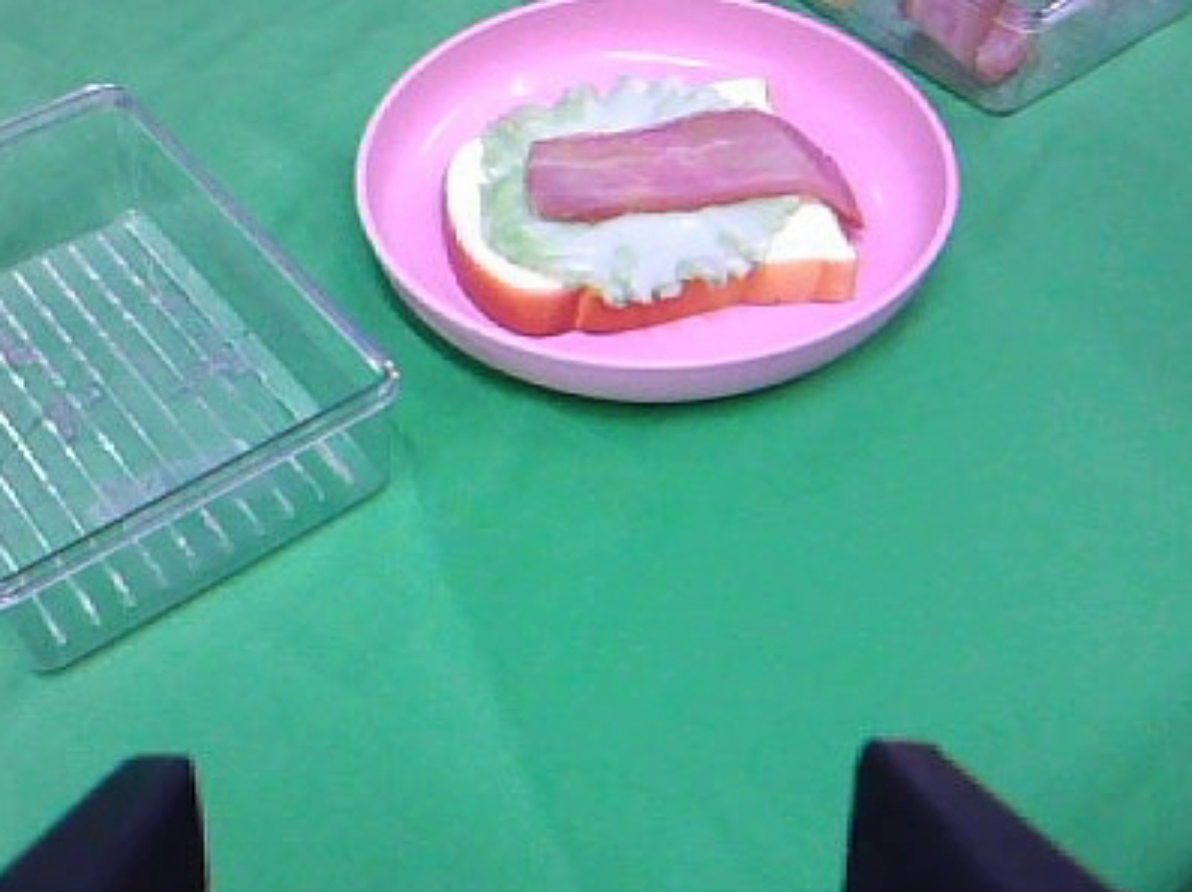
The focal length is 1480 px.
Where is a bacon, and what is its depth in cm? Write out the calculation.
Pixel: (725, 154)
Endpoints: (530, 160), (839, 170)
Apparent size = √((839 − 530)² + (170 − 160)²) = 309 px
Actual size ≈ 10.9 cm
Distance from the camera = focal length × actual size / apparent size = 1480 × 10.9 / 309 = 52.2 cm
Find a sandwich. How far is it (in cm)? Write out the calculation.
Pixel: (638, 199)
Endpoints: (447, 226), (843, 174)
Apparent size = √((843 − 447)² + (226 − 174)²) = 399 px
Actual size ≈ 14.1 cm
Distance from the camera = focal length × actual size / apparent size = 1480 × 14.1 / 399 = 52.3 cm
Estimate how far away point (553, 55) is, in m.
0.589
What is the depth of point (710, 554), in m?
0.451
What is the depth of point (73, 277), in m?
0.539
